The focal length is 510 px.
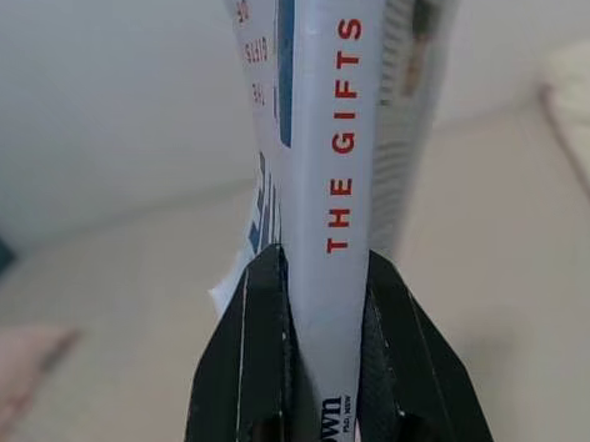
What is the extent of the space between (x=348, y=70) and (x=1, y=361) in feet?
2.934

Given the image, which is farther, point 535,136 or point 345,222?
point 535,136

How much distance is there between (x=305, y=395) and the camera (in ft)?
0.264

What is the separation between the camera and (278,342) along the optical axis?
7.2cm

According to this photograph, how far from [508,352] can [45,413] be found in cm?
64.9

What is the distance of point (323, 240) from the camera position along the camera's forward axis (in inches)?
2.94

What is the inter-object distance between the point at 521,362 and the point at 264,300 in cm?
50.6

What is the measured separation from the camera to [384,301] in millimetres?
79

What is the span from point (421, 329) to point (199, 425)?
0.034 m

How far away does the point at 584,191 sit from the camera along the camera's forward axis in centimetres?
63.7

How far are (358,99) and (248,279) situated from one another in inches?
1.31

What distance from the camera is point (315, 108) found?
0.229ft

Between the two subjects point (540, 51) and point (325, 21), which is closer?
point (325, 21)

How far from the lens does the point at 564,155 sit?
70.9cm

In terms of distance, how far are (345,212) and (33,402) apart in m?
0.873

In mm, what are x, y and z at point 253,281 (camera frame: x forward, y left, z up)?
(82, 7, -10)

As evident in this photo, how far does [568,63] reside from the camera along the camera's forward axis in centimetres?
78.5

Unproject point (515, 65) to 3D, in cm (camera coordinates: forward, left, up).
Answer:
(83.0, -35.9, 25.4)

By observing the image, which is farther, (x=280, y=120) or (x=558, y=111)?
(x=558, y=111)

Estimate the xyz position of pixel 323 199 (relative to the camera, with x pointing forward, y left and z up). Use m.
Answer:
(0.073, -0.004, 0.003)

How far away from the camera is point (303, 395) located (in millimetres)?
81
